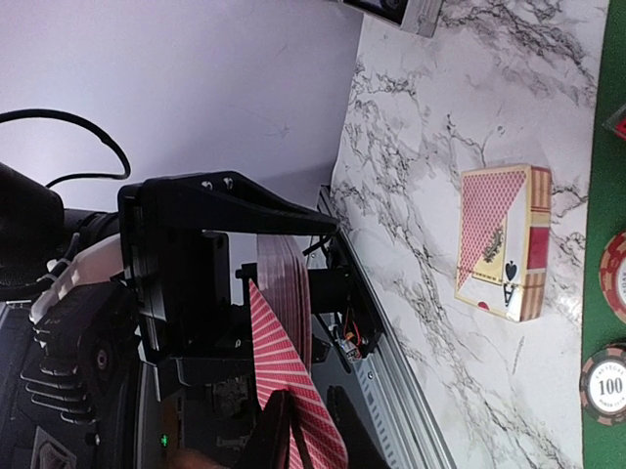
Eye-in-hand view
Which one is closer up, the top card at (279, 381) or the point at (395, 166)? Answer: the top card at (279, 381)
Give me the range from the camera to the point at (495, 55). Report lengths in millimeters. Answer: approx. 192mm
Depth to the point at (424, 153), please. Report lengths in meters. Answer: approx. 0.295m
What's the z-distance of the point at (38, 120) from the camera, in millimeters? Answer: approx. 418mm
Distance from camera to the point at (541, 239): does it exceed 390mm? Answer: no
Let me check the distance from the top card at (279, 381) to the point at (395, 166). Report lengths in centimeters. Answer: approx. 29.8cm
